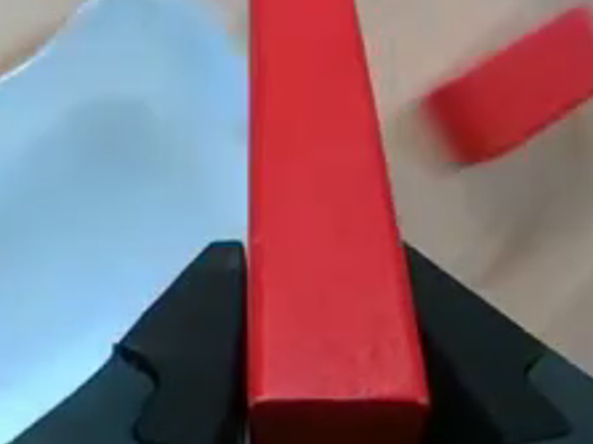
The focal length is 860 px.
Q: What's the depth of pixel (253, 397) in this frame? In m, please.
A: 0.073
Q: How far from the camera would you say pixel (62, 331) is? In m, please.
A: 0.273
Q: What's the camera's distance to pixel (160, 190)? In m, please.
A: 0.285
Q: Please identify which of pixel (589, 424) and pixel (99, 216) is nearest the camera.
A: pixel (589, 424)
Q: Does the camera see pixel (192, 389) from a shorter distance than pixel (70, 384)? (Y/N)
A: Y.
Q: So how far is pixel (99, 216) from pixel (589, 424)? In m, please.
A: 0.229
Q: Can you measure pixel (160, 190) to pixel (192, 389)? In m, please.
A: 0.220
